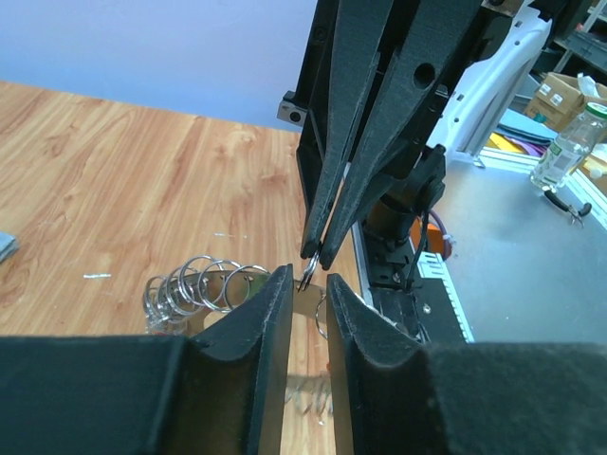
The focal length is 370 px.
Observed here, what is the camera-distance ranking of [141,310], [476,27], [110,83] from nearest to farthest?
[476,27] < [141,310] < [110,83]

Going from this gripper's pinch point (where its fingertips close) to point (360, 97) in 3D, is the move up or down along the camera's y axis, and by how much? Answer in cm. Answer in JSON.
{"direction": "up", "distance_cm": 6.9}

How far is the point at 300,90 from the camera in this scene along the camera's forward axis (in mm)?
190

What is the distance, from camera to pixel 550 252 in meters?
0.59

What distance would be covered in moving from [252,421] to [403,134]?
5.77 inches

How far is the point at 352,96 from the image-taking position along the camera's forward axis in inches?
5.45

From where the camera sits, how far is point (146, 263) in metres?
0.41

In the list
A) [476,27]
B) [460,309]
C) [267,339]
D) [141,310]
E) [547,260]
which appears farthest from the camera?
[547,260]

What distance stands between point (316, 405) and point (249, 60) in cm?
57.4

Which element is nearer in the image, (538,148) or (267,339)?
(267,339)

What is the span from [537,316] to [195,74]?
26.40 inches

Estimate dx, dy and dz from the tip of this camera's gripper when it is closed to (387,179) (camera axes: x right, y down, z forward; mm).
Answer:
(40, -44, 39)

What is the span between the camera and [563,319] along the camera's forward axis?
0.49m

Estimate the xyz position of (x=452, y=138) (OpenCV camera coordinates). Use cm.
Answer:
(16.0, -10.3, 41.1)

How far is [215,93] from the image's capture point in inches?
27.33

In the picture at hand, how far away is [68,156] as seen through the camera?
51.2cm

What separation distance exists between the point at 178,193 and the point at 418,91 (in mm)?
430

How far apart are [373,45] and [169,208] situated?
0.41 metres

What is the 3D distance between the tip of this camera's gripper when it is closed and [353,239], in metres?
0.37

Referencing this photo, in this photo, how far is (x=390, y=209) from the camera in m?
0.47

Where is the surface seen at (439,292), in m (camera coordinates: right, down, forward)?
(0.167, 0.079, 0.474)

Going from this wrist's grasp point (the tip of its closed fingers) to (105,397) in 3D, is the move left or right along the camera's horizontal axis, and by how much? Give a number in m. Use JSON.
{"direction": "left", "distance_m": 0.017}

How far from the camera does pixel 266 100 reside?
2.324ft

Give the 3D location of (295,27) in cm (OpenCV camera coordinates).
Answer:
(-2.4, -34.5, 62.5)

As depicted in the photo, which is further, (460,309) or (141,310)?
(460,309)

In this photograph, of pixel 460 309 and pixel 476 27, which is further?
pixel 460 309

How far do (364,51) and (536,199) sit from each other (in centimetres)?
71.3
